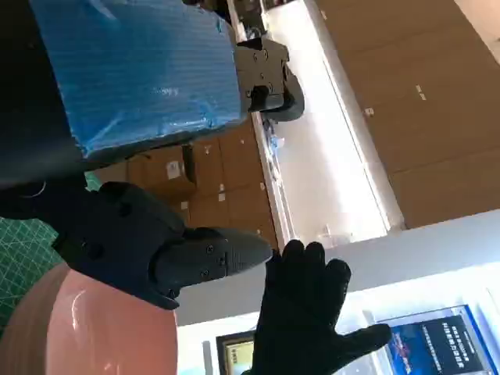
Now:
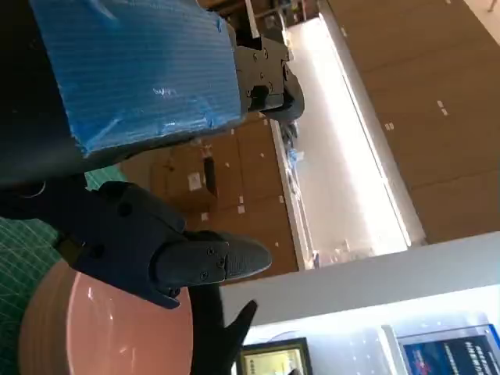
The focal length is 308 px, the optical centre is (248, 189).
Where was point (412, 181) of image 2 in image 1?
[391, 166]
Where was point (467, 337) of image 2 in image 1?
[443, 318]
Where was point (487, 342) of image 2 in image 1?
[462, 322]
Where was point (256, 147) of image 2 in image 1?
[236, 133]
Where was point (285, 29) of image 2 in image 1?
[264, 11]
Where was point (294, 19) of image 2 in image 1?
[273, 2]
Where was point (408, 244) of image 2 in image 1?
[387, 229]
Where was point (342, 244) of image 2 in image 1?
[323, 230]
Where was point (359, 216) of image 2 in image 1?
[340, 202]
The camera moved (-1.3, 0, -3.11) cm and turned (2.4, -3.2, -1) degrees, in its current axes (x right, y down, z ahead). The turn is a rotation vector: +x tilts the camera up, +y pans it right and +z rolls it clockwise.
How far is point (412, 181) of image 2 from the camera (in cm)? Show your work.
In image 1: (391, 166)
Lens distortion: small
Corrected for the turn = (391, 166) rotated by (-2.4, 3.2, 1) degrees = (412, 181)
Disparity in x = 412 - 412 = 0 px, too small to triangulate
Depth ≈ 171.5 cm
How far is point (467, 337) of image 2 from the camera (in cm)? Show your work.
In image 1: (443, 318)
Lens distortion: small
Corrected for the turn = (443, 318) rotated by (-2.4, 3.2, 1) degrees = (470, 343)
Disparity in y = 343 - 337 = 6 px, too small to triangulate
Depth ≈ 89.5 cm
